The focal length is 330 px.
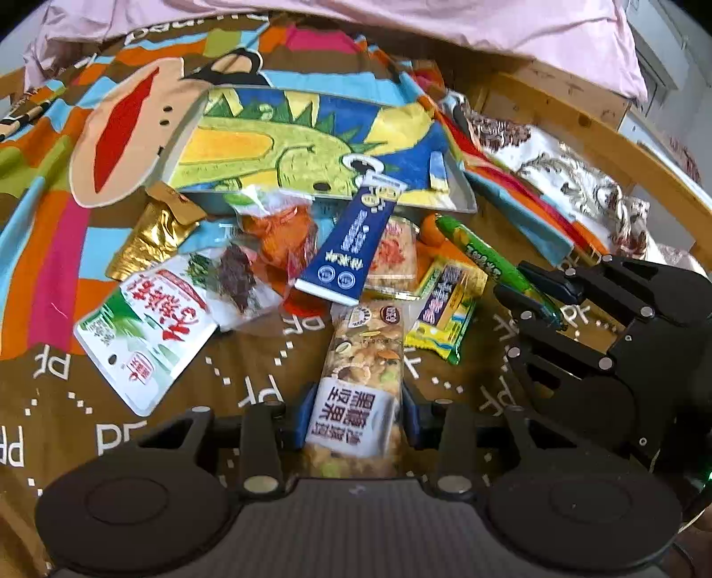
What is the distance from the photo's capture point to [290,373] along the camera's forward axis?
20.1 cm

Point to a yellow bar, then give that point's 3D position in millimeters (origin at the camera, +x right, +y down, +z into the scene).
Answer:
[445, 307], at (69, -1, 256)

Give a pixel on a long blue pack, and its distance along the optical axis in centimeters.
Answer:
[352,240], 25.6 centimeters

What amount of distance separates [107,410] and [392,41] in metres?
0.853

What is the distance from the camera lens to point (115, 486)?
0.048 metres

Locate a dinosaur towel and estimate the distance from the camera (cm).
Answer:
[312,134], 41.7 cm

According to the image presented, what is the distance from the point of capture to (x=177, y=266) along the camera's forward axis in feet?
0.738

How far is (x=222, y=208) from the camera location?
0.977ft

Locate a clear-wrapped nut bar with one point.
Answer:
(363,356)

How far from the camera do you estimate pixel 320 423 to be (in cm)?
11.6

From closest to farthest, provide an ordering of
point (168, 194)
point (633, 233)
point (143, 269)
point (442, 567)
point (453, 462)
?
point (442, 567) < point (453, 462) < point (143, 269) < point (168, 194) < point (633, 233)

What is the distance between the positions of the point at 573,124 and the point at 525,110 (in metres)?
0.140

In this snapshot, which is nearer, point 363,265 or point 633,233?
point 363,265

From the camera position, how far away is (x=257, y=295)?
0.230 m

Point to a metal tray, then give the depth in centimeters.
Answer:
[459, 196], 38.0 centimeters

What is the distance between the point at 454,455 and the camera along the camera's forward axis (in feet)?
0.233

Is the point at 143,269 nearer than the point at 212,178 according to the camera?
Yes

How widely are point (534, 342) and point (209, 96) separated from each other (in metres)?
0.521

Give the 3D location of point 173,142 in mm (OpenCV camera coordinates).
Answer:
(-224, -203, 318)

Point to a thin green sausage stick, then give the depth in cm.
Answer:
[481, 254], 22.9 cm

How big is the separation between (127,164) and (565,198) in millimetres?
565

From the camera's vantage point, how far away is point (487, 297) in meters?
0.268

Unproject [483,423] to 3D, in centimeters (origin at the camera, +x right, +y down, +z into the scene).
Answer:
(3.8, 3.4, 9.1)
